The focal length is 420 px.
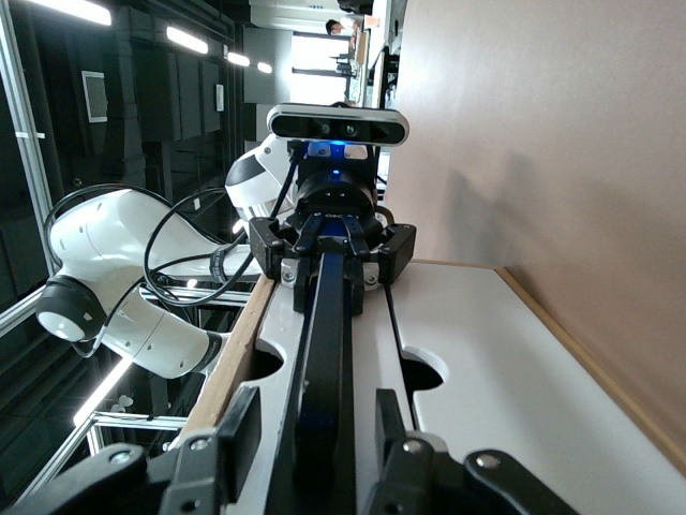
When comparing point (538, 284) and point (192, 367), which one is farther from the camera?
point (192, 367)

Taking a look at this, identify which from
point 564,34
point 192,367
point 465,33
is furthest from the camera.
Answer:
point 192,367

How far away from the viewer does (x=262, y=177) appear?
1.486ft

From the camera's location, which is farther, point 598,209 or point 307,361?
point 598,209

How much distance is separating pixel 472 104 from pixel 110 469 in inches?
20.50

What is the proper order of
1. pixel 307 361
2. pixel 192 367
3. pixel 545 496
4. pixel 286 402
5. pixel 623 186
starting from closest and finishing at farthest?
pixel 545 496 < pixel 307 361 < pixel 286 402 < pixel 623 186 < pixel 192 367

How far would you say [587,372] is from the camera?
22.5cm

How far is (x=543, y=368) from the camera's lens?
0.725 ft

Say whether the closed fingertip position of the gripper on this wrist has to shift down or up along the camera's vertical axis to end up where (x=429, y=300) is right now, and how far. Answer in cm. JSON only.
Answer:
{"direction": "up", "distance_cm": 3.1}

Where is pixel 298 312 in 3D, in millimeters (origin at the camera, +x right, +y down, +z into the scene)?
(-29, 33, 255)

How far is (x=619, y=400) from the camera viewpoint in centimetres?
20.4

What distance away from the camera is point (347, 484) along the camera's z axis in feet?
0.45

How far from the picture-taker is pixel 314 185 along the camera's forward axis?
0.34 meters

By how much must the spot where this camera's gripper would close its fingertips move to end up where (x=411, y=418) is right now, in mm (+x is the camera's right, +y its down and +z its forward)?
(39, 9, 14)

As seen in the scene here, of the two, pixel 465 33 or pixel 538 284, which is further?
pixel 465 33

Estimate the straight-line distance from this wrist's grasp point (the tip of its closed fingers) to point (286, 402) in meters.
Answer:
0.02

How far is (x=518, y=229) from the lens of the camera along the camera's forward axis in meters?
0.35

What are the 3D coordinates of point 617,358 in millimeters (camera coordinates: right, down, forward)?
(145, 53, 219)

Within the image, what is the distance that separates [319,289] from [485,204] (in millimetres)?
289

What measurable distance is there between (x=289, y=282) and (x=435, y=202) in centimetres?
43.8

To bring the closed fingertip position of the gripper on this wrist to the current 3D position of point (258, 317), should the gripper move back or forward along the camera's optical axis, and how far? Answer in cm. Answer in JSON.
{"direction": "forward", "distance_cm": 8.3}

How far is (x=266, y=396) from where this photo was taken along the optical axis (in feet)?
0.60

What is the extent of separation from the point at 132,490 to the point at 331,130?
0.27 metres

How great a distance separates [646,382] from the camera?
0.649 feet

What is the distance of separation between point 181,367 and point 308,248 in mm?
590

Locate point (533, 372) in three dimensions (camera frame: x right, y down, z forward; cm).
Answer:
(9.9, 6.0, 21.7)

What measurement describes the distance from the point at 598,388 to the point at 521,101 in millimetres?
259
